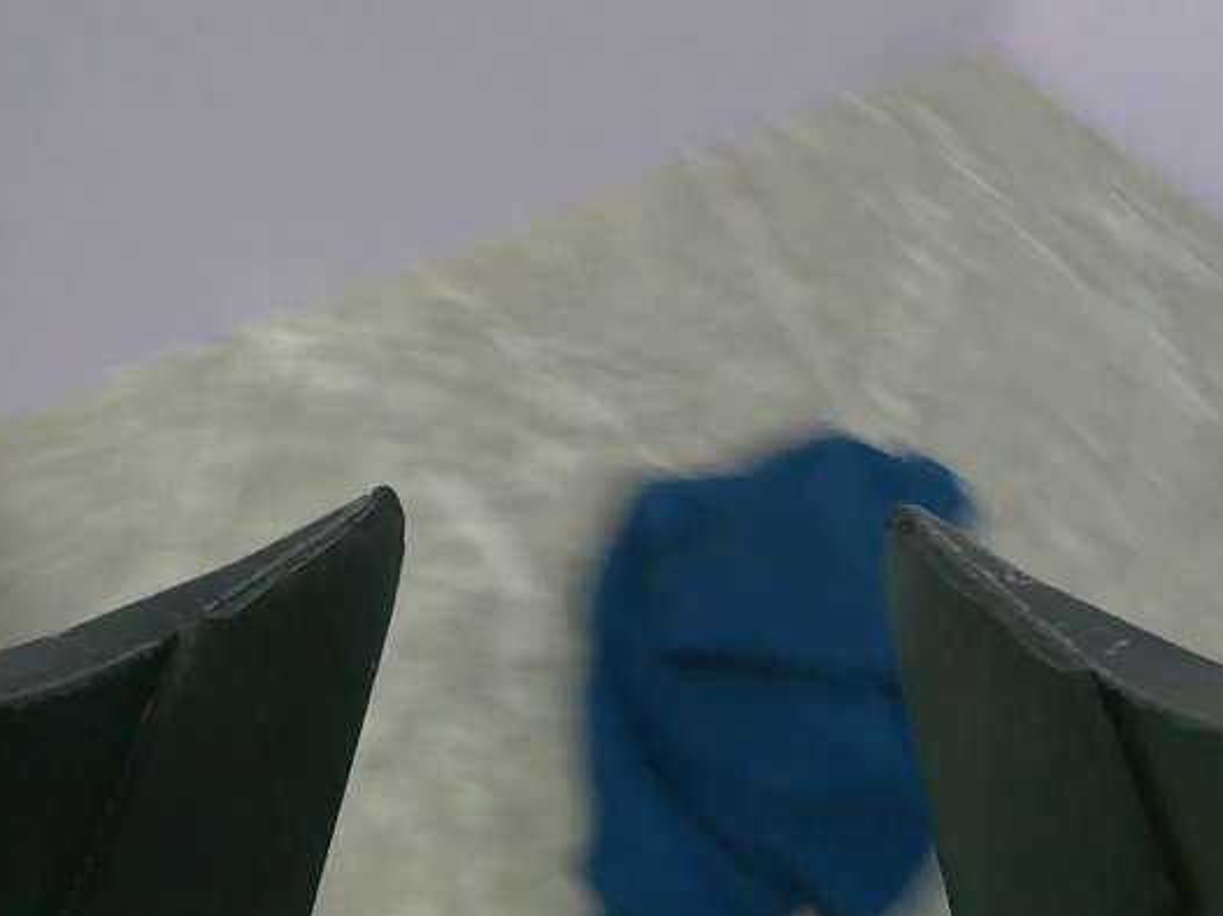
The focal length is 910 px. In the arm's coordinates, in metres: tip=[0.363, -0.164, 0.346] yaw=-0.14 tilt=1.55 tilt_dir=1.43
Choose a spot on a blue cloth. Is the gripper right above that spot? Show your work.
Blue cloth: pixel (754, 766)
Spot straight below the gripper: (597, 900)
Gap right in the image ≈ 0.067 m
Gap up in the image ≈ 0.052 m
Image right, in the arm's axes = (cos(yaw), sin(yaw)) = (cos(-0.14), sin(-0.14)) = (0.990, -0.140)
Image up, in the arm's axes = (-sin(yaw), cos(yaw)) = (0.140, 0.990)
Move = gap right × image right + gap up × image up = 0.067 × (0.990, -0.140) + 0.052 × (0.140, 0.990) = (0.074, 0.042) m
New position = tip + move = (0.363, -0.164) + (0.074, 0.042) = (0.437, -0.122) m
Length of the move = √(0.074² + 0.042²) = 0.085 m
Lined up (within 0.02 m)? 0.085 ≥ 0.02, so no
